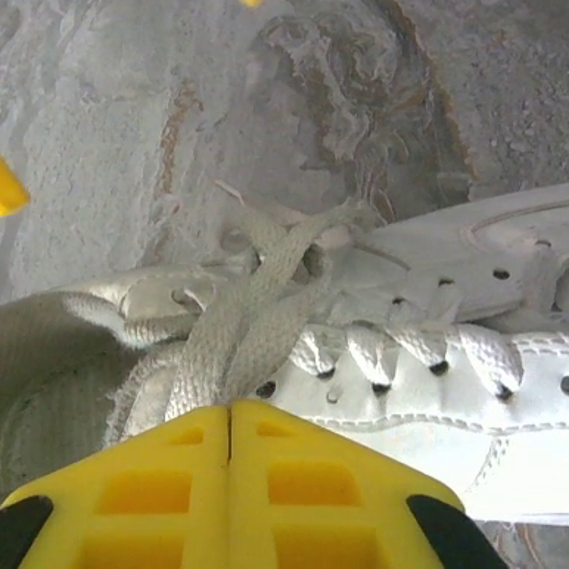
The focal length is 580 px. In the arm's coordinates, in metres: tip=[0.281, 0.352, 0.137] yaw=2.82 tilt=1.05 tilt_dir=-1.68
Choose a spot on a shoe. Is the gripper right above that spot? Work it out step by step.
Shoe: at (501, 341)
Going straight down, the gripper lands at: (361, 505)
Error right in the image ≈ 0.047 m
Error up in the image ≈ 0.021 m
Image right, in the arm's axes = (cos(yaw), sin(yaw)) = (cos(2.82), sin(2.82)) = (-0.949, 0.316)
Image up, in the arm's axes = (-sin(yaw), cos(yaw)) = (-0.316, -0.949)
Move = error right · image right + error up · image up = 0.047 · (-0.949, 0.316) + 0.021 · (-0.316, -0.949) = (-0.051, -0.005) m
Target = tip + move = (0.281, 0.352) + (-0.051, -0.005) = (0.230, 0.347) m
Distance to move = √((-0.051)² + (-0.005)²) = 0.051 m
Lined up (within 0.02 m)? 0.051 ≥ 0.02, so no
